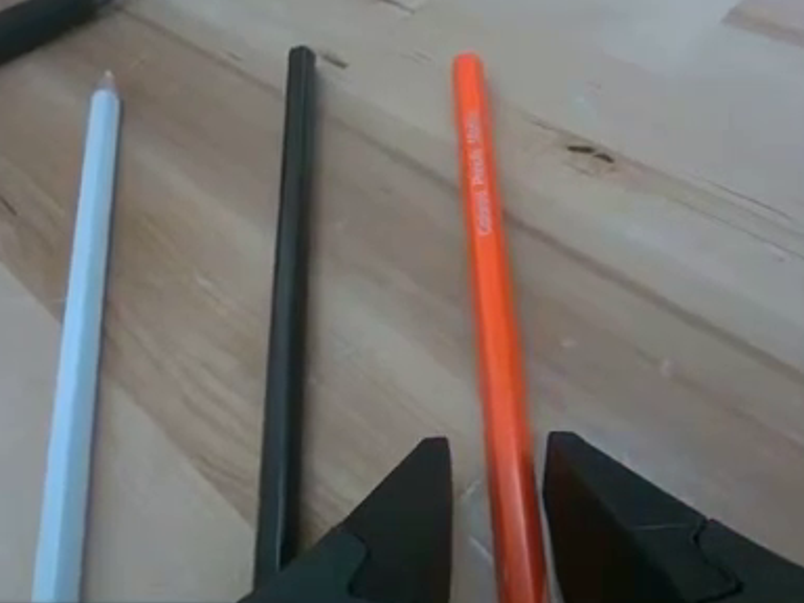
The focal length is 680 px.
If the image were flipped vertically, which would be further left, the white pencil at [78, 361] or the thin black pencil at [287, 277]?
the white pencil

Which side of the thin black pencil at [287, 277] would I tap, left or right as seen in the image, to move it closer to the orange pencil at [484, 296]?
left

If a finger tracing straight across the picture must touch the white pencil at [78, 361] before the orange pencil at [484, 296], does it start from the right or left?
left

